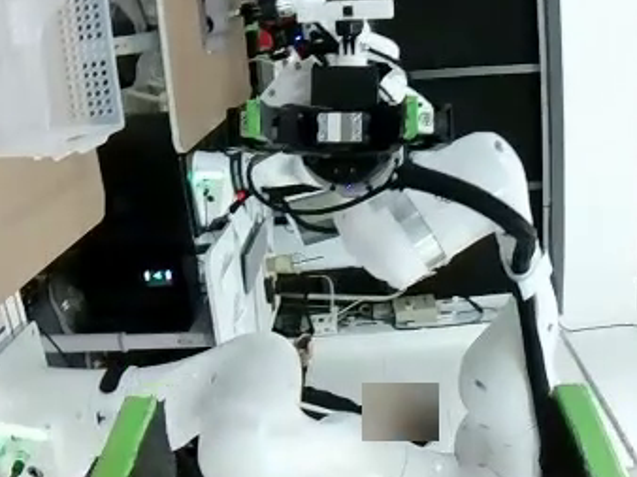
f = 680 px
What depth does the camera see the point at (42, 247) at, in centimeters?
72.8 cm.
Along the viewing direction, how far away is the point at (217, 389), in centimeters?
78.4 cm.
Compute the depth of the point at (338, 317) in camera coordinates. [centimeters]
473.9 cm.
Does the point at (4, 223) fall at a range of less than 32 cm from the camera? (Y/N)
N.
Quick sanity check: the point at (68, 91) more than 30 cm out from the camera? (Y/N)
Y.
